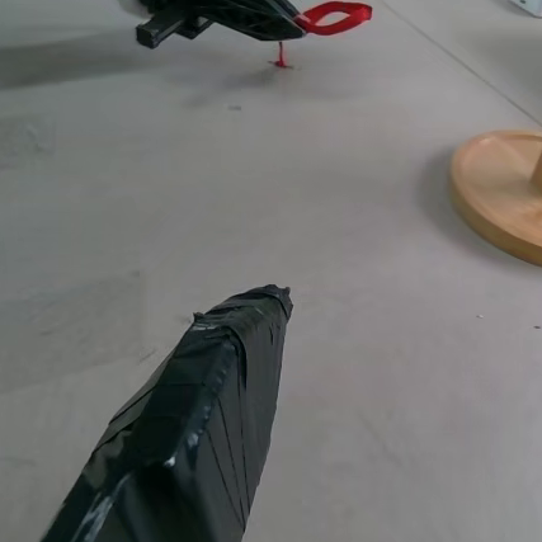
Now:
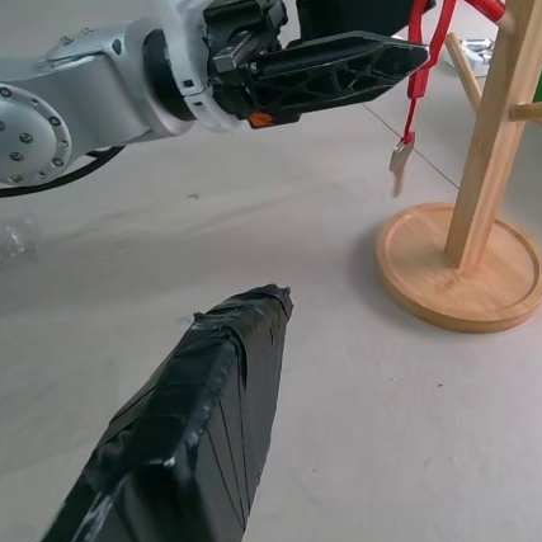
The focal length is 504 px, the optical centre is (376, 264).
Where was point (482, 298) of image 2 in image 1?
out of view
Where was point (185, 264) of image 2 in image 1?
[227, 173]
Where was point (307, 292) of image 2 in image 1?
[372, 213]
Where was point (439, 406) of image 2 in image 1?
[540, 351]
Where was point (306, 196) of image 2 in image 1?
[365, 114]
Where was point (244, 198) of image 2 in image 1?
[294, 111]
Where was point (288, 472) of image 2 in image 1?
[359, 416]
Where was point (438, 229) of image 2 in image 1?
[521, 157]
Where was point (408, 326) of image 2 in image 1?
[492, 259]
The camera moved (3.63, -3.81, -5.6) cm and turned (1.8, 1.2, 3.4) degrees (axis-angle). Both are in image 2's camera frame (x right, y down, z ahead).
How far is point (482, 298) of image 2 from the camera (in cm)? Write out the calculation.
In image 1: out of view, so can't triangulate
Depth by eye ≈ 33.9 cm
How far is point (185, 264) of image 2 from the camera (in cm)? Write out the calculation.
In image 1: (227, 173)
Lens distortion: small
Corrected for the turn = (227, 173) rotated by (-1.8, -1.2, -3.4) degrees = (212, 198)
Shift in y = 198 - 264 = -66 px
Pixels from centre = 198 - 264 = -66 px
Depth = (focal length × move down - pixels from centre × move ahead) / shift = (504 × (-3.81) - (-66) × (-5.6)) / (-66) = (-1920.24 - 369.6) / (-66) = -2289.84 / (-66) = 34.7 cm
